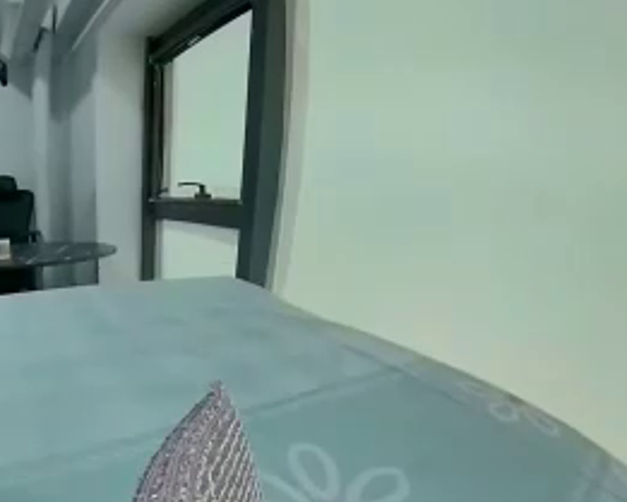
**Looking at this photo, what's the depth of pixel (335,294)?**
113.7 cm

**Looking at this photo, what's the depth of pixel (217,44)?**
150.2 cm

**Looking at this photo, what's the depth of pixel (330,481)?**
23.9 cm

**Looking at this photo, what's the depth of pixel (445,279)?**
90.6 cm

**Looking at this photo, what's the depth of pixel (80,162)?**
189.4 cm

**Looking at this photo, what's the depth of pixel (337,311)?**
112.8 cm

